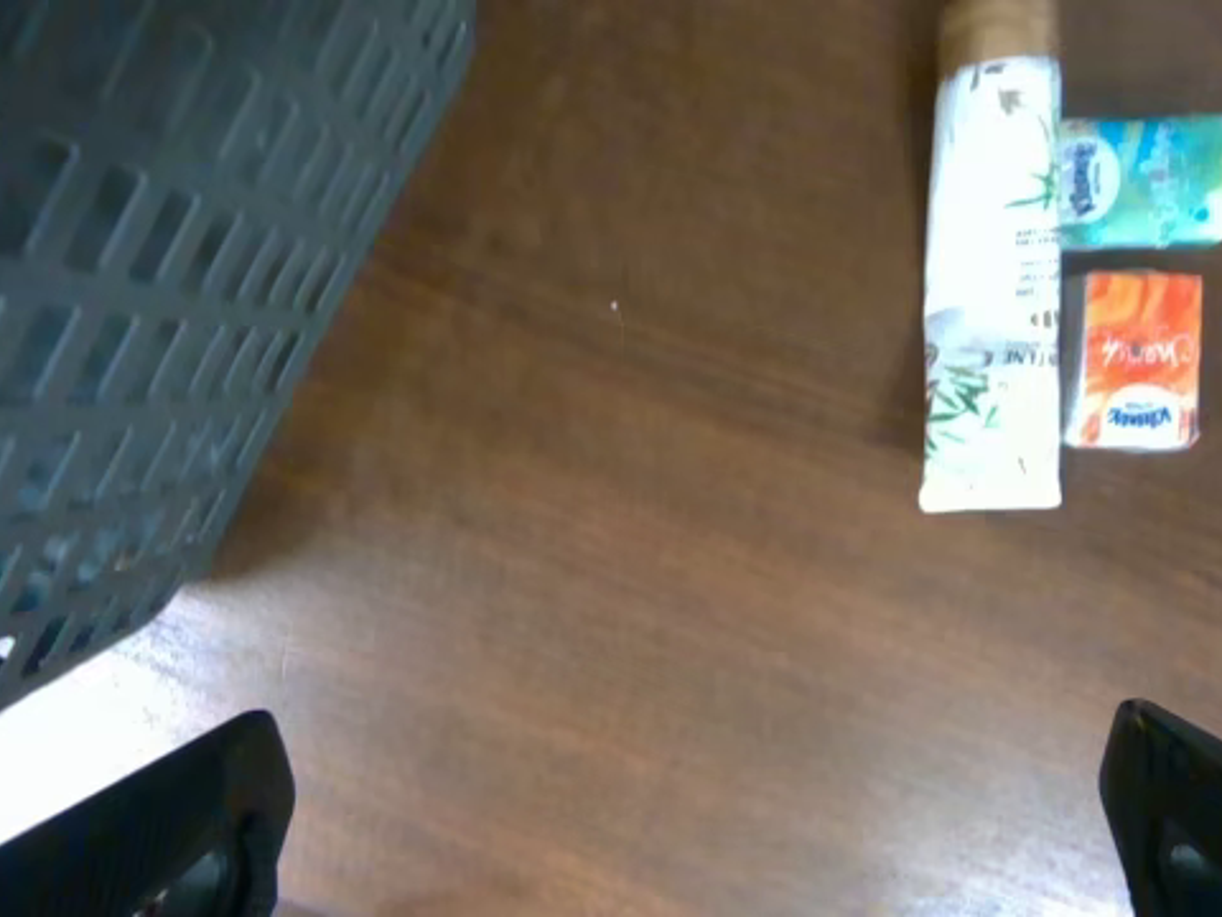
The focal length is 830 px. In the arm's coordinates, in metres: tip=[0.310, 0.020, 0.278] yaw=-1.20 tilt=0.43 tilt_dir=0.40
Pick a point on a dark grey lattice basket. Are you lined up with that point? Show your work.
Dark grey lattice basket: at (154, 151)
Going straight down, the gripper lands at: (710, 517)
Offset right in the image ≈ -0.135 m
Offset up in the image ≈ 0.105 m
Image right, in the arm's axes = (cos(yaw), sin(yaw)) = (cos(-1.20), sin(-1.20)) = (0.362, -0.932)
Image up, in the arm's axes = (-sin(yaw), cos(yaw)) = (0.932, 0.362)
Move = offset right × image right + offset up × image up = -0.135 × (0.362, -0.932) + 0.105 × (0.932, 0.362) = (0.049, 0.164) m
New position = tip + move = (0.310, 0.020) + (0.049, 0.164) = (0.359, 0.184) m
Distance to move = √(0.049² + 0.164²) = 0.171 m
Lined up (within 0.02 m)? 0.171 ≥ 0.02, so no
